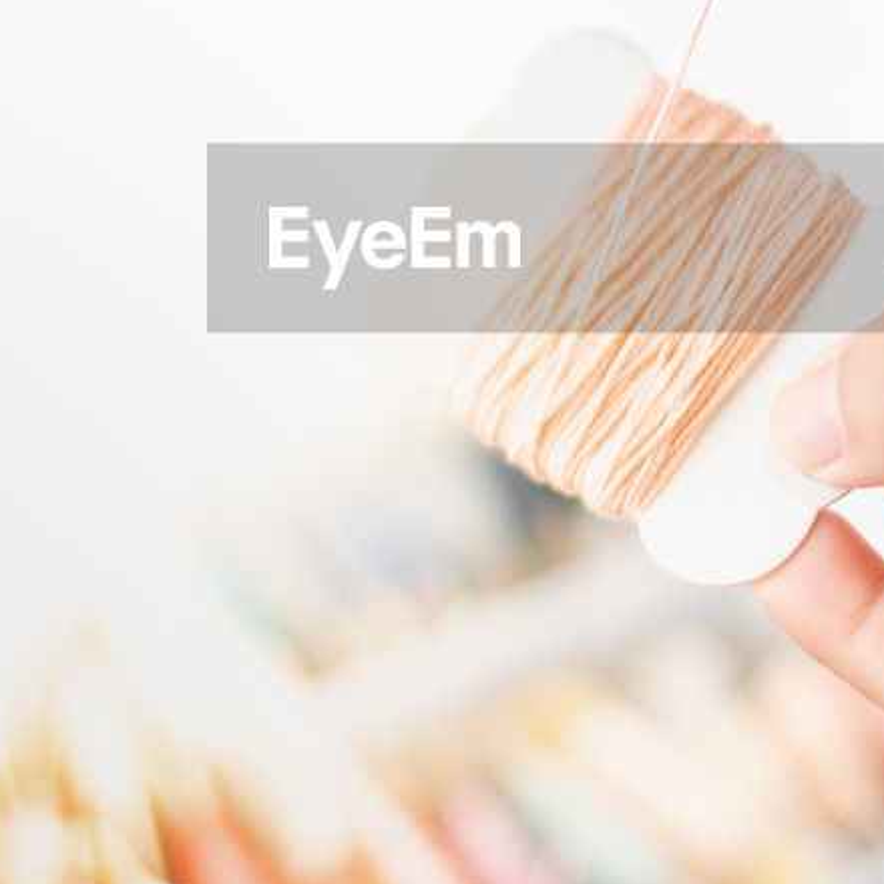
Q: What does the yellow thread located at 653,300 measure lengthwise? Report lengths in centimeters. Answer in JSON.
A: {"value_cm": 3.2}
Q: Say the depth of the yellow thread located at 653,300. Report lengths in centimeters. Answer in JSON.
A: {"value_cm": 17.7}
Q: what is distance between the yellow thread located at 653,300 and the white cardboard bobbin located at 736,443
Report lengths in centimeters. Answer in JSON.
A: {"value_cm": 1.3}
